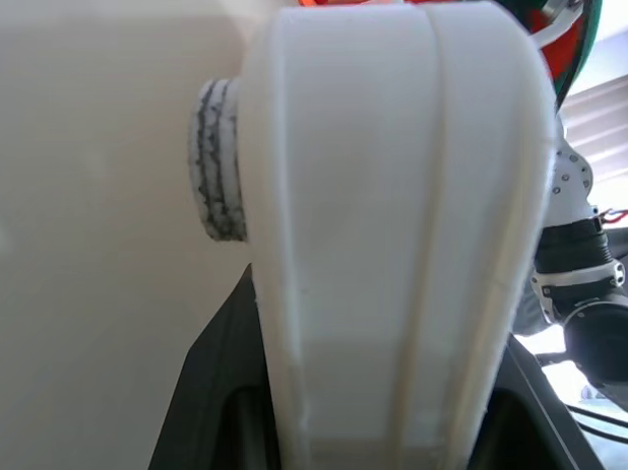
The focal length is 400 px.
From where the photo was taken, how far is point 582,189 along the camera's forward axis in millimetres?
295

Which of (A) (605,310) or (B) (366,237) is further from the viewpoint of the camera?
(A) (605,310)

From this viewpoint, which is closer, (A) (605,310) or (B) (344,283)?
(B) (344,283)

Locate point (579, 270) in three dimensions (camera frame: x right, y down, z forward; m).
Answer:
(0.204, 0.027, 0.305)

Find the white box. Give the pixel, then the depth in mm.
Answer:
[393,236], 54 mm

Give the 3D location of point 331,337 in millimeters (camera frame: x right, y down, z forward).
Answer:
(2, 14, 56)

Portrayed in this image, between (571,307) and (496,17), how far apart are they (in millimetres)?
321

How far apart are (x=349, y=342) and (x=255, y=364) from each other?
1.6 centimetres

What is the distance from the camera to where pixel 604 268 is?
30.0 centimetres

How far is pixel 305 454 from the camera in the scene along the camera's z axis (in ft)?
0.200

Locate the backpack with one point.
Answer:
(556, 43)

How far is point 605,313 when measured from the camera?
29.2cm

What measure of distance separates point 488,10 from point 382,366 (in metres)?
0.053

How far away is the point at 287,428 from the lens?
0.197ft

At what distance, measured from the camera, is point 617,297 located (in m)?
0.297

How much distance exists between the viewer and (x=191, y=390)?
2.40 inches

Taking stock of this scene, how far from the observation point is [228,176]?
0.061 meters
